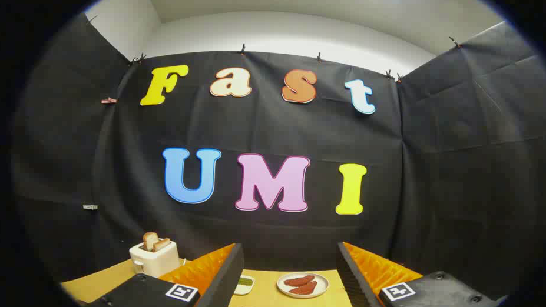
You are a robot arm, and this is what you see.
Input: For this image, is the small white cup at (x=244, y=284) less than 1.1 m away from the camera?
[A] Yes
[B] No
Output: A
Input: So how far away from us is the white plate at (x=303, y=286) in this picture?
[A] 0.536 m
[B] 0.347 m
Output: A
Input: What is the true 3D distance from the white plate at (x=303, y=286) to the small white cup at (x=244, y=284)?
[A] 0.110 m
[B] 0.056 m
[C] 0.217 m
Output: C
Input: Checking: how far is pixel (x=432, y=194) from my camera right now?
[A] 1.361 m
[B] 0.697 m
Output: B
